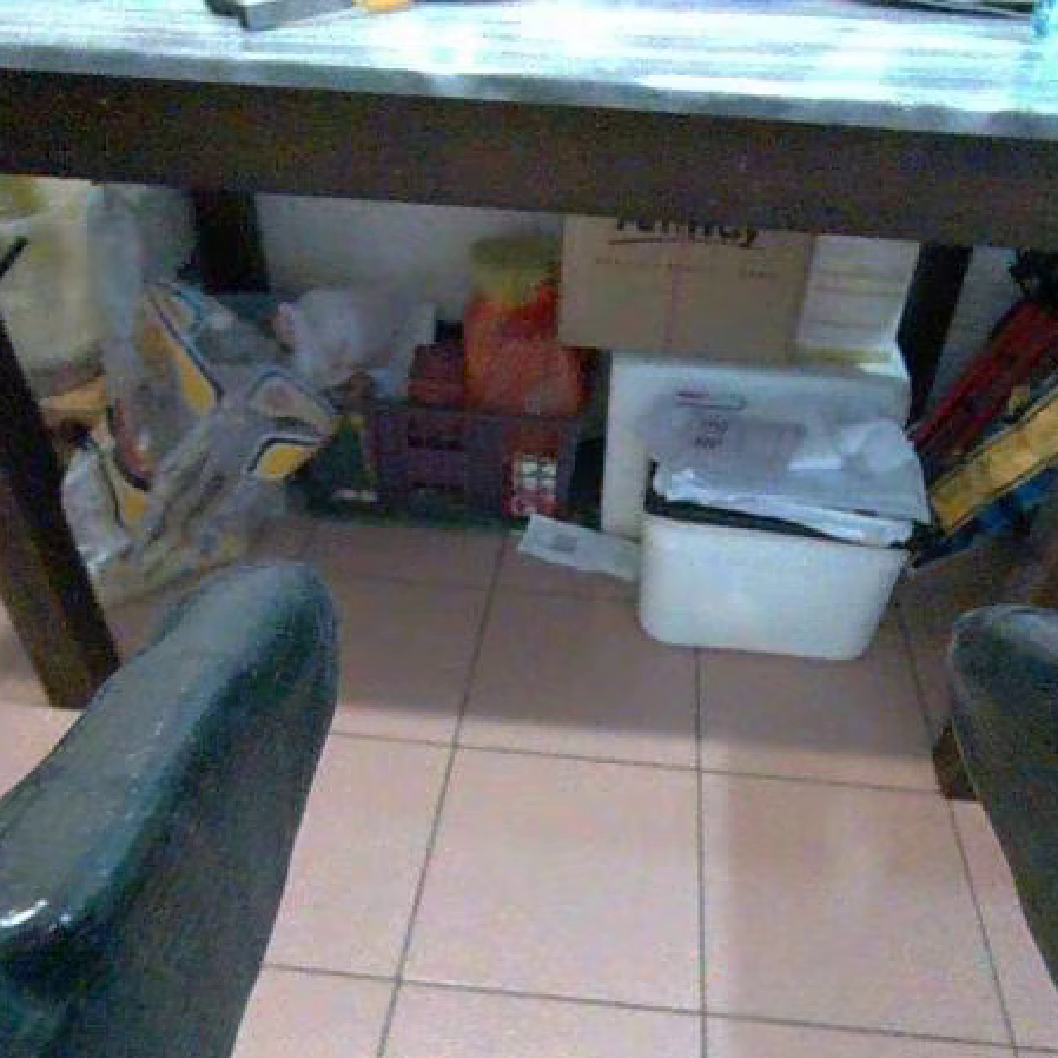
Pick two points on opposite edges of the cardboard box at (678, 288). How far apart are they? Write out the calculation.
Actual size: about 29.0 cm
Edges: (562, 277), (799, 300)
Size in the image = sqrt((799 - 562)^2 + (300 - 277)^2) = 238 px
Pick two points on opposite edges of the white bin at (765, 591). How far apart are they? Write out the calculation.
Actual size: about 28.9 cm
Edges: (641, 576), (884, 607)
Size in the image = sqrt((884 - 641)^2 + (607 - 576)^2) = 245 px
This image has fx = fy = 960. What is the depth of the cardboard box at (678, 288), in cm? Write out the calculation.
Distance from the camera = focal length * actual size / size in the image = 960 * 29.0 / 238 = 117.0 cm
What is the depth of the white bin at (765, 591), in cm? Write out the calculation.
Distance from the camera = focal length * actual size / size in the image = 960 * 28.9 / 245 = 113.2 cm
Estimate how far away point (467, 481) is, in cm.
135.3
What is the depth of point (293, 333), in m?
1.238
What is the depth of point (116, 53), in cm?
61.4
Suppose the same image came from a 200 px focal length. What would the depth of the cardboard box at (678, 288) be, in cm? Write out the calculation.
Distance from the camera = focal length * actual size / size in the image = 200 * 29.0 / 238 = 24.4 cm
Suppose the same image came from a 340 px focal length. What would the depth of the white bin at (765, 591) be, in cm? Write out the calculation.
Distance from the camera = focal length * actual size / size in the image = 340 * 28.9 / 245 = 40.1 cm
